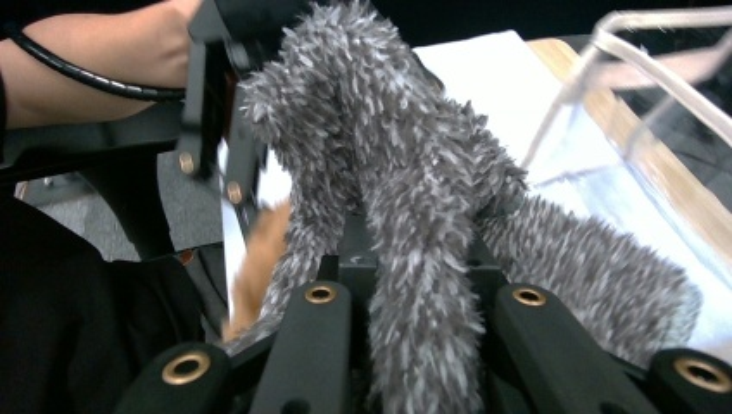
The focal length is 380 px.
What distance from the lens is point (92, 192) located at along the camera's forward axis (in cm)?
129.1

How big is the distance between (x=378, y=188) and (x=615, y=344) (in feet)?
0.260

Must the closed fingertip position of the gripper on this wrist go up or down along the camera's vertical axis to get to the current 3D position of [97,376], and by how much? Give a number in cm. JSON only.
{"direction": "down", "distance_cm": 14.7}

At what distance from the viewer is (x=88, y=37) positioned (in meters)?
0.281

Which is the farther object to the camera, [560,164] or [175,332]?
[560,164]

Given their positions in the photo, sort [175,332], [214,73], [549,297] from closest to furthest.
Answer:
[549,297]
[214,73]
[175,332]

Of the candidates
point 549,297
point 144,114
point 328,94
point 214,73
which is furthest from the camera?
point 144,114

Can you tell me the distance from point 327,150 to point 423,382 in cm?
5.9

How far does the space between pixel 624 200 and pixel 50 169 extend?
0.676 m

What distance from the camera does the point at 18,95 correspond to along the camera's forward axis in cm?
31.2

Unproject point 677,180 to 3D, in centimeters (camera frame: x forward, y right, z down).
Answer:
(46.0, 38.5, -3.3)

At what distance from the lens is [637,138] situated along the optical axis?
498 millimetres

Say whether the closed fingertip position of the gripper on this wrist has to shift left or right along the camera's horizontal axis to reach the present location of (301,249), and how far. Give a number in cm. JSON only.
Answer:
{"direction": "left", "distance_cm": 2.7}

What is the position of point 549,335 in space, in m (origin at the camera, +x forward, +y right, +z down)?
(0.061, 0.030, 0.021)

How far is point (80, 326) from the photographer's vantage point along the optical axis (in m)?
0.355

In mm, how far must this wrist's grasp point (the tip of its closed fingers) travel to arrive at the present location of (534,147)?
282

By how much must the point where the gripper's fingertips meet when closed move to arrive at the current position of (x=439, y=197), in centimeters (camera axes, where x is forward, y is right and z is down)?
(-3.4, 0.6, -0.8)

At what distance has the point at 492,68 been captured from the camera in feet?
1.930

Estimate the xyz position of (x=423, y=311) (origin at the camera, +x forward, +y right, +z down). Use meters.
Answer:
(0.068, 0.011, 0.019)

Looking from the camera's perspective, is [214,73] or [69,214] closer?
[214,73]

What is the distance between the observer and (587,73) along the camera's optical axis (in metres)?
0.303

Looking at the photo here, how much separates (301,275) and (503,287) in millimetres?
54

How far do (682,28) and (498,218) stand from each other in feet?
1.180

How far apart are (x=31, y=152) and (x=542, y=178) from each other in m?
0.594

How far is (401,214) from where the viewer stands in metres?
0.080

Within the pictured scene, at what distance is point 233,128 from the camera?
0.156 meters
